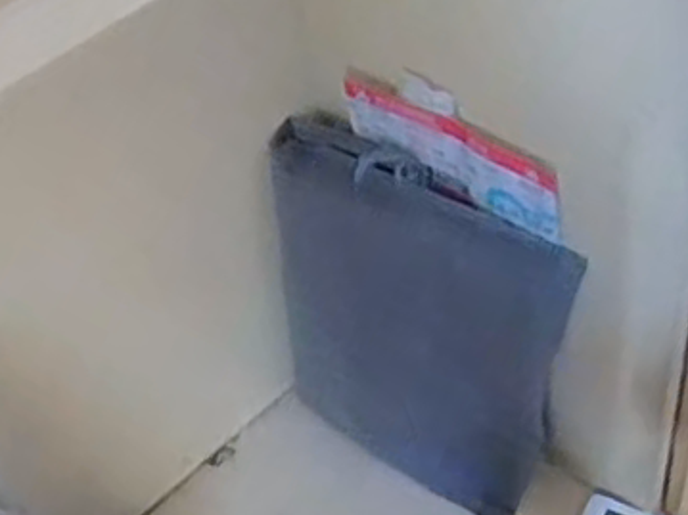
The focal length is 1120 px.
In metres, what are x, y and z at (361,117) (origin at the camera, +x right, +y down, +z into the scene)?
(0.012, -0.094, 0.764)

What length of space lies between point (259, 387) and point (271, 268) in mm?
104

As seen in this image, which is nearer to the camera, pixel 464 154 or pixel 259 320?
pixel 464 154

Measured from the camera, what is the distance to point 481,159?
0.703 meters

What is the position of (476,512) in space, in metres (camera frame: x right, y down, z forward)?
(0.102, 0.196, 0.850)

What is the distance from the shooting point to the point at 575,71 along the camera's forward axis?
0.588m

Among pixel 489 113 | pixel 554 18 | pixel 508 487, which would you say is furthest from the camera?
pixel 508 487

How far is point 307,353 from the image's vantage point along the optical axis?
2.752 ft

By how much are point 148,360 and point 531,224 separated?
13.76 inches

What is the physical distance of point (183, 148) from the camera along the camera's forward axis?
83.5 cm

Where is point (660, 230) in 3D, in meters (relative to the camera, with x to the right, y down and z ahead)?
(0.189, -0.016, 0.663)

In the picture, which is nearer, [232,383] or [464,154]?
[464,154]

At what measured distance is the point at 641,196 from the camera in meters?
0.648

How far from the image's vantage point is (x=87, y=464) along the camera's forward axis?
34.41 inches

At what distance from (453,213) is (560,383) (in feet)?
0.478

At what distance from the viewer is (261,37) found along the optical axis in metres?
0.785

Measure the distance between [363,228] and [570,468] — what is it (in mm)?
256

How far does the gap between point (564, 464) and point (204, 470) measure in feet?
0.957

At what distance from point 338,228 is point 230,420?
0.791 ft

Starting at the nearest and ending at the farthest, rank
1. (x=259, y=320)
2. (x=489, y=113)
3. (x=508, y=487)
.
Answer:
(x=489, y=113) < (x=508, y=487) < (x=259, y=320)

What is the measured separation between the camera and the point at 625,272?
692mm

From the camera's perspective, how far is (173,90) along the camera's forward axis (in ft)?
2.650

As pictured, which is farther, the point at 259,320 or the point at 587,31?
the point at 259,320
